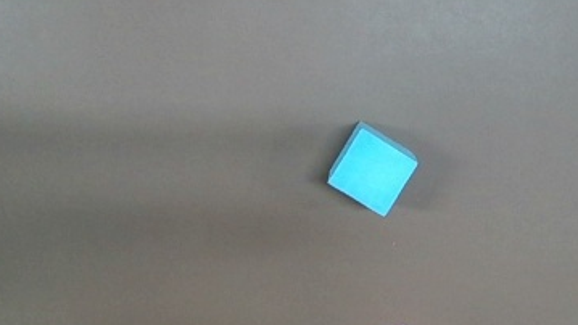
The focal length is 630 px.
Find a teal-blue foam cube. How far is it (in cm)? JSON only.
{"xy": [374, 168], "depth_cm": 55.7}
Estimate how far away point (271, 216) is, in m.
0.622
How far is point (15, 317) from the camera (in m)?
0.639
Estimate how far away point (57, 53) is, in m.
0.603
